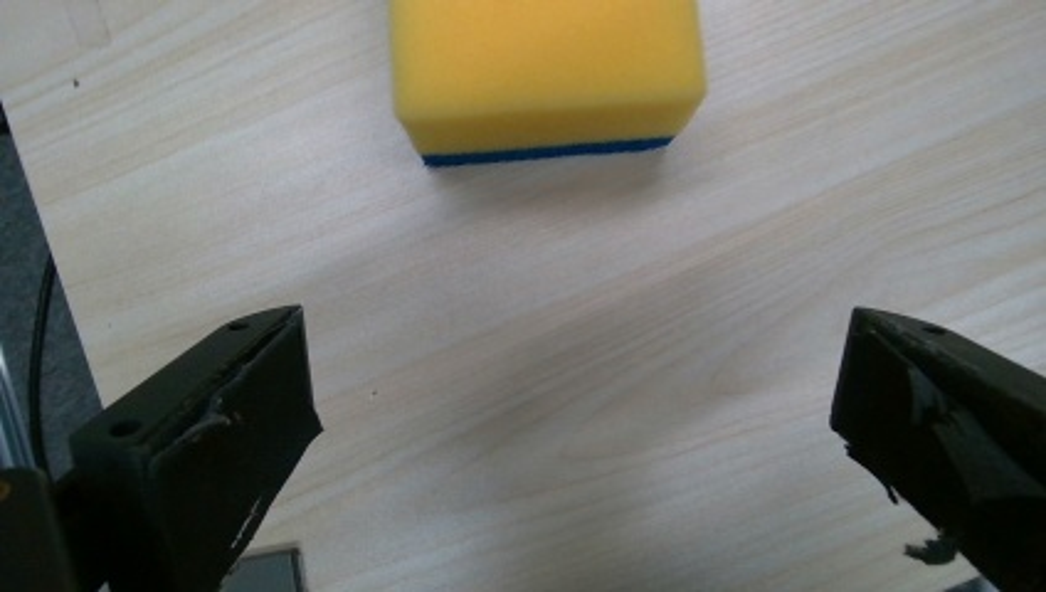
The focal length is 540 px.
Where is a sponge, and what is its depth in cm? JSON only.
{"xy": [548, 67], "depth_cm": 11.4}
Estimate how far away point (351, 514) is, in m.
0.14
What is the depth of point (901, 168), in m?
0.15
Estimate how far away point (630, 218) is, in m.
0.15
